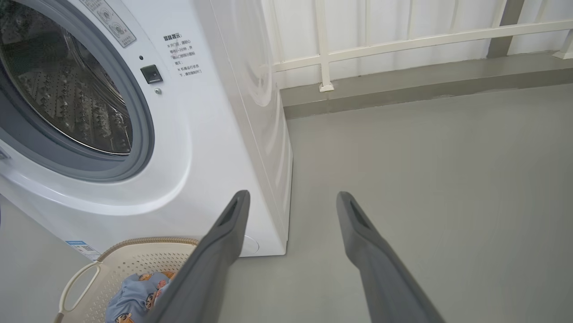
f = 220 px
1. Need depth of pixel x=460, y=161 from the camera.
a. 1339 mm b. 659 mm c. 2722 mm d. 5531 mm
b
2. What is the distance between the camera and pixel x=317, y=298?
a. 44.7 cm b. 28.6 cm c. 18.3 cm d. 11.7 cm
a
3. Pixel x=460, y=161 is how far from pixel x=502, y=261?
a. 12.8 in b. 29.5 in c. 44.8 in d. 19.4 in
a
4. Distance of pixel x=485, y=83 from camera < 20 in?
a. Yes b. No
b
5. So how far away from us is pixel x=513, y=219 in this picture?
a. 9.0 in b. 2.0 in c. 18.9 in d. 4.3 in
c
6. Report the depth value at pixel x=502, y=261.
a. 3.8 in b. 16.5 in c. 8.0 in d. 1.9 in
b
